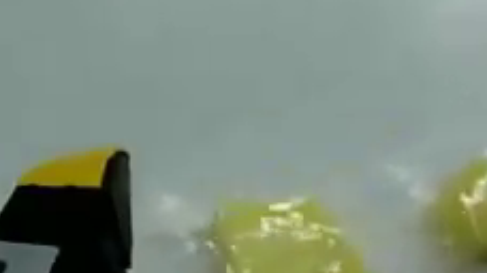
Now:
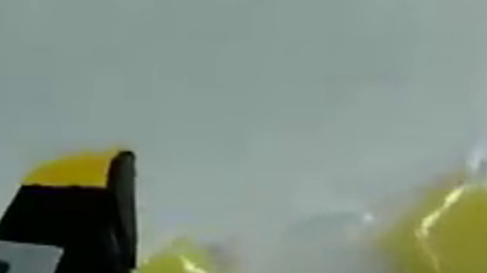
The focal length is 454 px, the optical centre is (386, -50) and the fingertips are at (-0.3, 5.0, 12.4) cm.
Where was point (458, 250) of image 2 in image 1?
out of view
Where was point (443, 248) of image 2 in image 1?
[476, 205]
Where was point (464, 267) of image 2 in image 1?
out of view
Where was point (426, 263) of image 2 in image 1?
[462, 216]
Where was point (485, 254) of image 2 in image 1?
out of view
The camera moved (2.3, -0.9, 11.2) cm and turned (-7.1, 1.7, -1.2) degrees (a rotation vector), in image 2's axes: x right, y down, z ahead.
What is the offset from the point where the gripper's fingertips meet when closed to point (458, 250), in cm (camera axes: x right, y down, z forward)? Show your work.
In image 1: out of view, so can't triangulate
Depth ~ 20.3 cm
Right of the camera ~ 3.8 cm
Down from the camera ~ 16.1 cm
From the fingertips = (right, down, depth) - fingertips = (3.8, 16.1, 20.3) - (-0.3, 5.0, 12.4) = (4.1, 11.1, 7.9) cm
Between the fingers? no
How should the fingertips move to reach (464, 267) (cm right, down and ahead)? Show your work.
In image 1: out of view, so can't triangulate
Depth ~ 19.6 cm
Right of the camera ~ 4.1 cm
Down from the camera ~ 16.9 cm
From the fingertips = (right, down, depth) - fingertips = (4.1, 16.9, 19.6) - (-0.3, 5.0, 12.4) = (4.4, 11.9, 7.2) cm
Between the fingers? no
